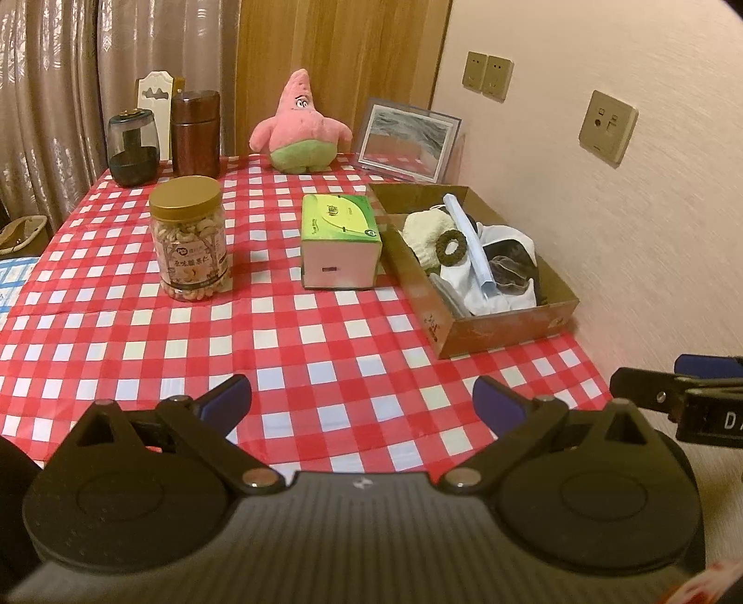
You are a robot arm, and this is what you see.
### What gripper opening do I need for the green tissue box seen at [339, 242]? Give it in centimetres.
Around 9.8 centimetres

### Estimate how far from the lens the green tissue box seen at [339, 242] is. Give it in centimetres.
Around 41.8 centimetres

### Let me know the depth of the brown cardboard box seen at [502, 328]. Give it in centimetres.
Around 39.4 centimetres

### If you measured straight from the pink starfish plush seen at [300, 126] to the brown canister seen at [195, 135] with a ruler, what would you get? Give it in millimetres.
Around 226 millimetres

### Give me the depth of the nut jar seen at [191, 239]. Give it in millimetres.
Around 368 millimetres

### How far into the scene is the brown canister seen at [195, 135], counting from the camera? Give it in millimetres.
Around 611 millimetres

